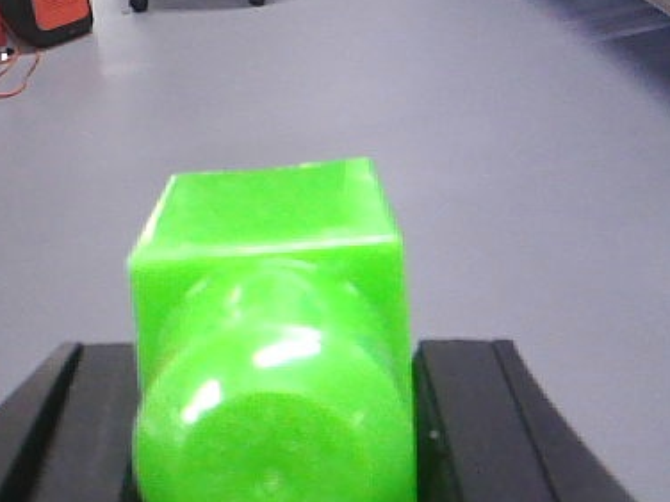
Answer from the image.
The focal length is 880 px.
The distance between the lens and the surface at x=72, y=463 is 4.0 in.
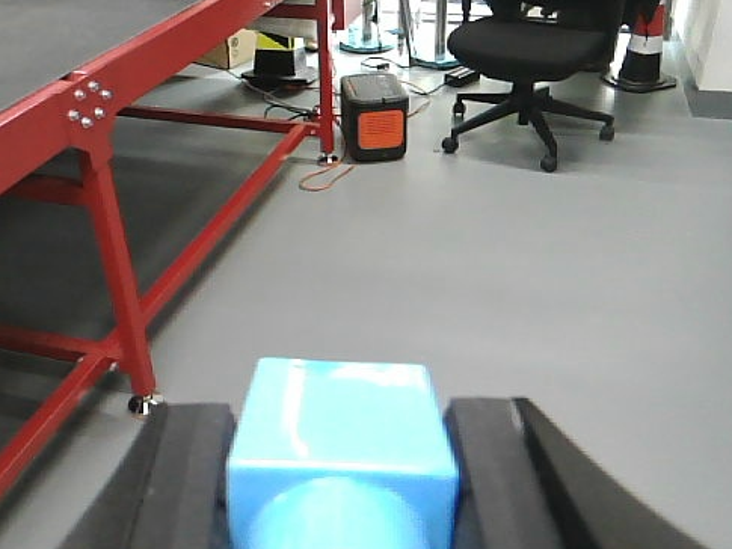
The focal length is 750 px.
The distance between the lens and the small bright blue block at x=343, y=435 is 3.8 in.
